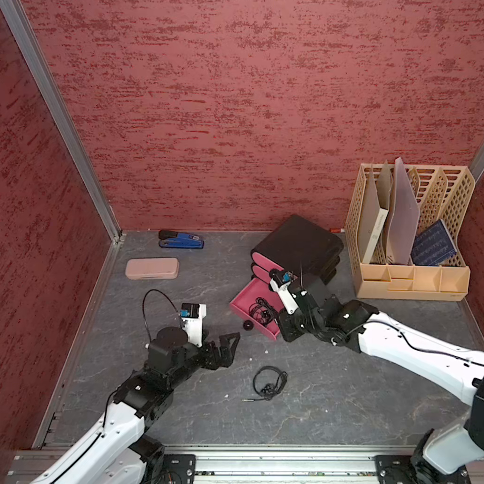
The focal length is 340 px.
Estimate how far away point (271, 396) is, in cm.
86.3
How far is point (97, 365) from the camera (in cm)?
91.5
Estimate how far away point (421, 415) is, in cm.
84.2
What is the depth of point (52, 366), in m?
0.910
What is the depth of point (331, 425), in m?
0.826
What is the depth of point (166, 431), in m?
0.814
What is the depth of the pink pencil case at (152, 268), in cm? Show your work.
Endpoints: (125, 268), (178, 268)
Real size ≈ 17.3 cm
Size in pixels = 178 − 125 = 53 px
Depth = focal length × real size / size in pixels = 340 × 17.3 / 53 = 111.0 cm
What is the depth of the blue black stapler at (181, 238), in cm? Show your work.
Endpoints: (159, 238), (203, 238)
Real size ≈ 15.7 cm
Size in pixels = 203 − 159 = 44 px
Depth = focal length × real size / size in pixels = 340 × 15.7 / 44 = 121.3 cm
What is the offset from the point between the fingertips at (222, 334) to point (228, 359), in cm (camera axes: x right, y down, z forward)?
2.4, 3.6, -9.2
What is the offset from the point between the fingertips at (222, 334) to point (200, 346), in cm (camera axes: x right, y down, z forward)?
-3.6, 0.7, -9.7
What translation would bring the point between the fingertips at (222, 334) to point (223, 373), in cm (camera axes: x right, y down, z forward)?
-0.9, 12.4, 8.7
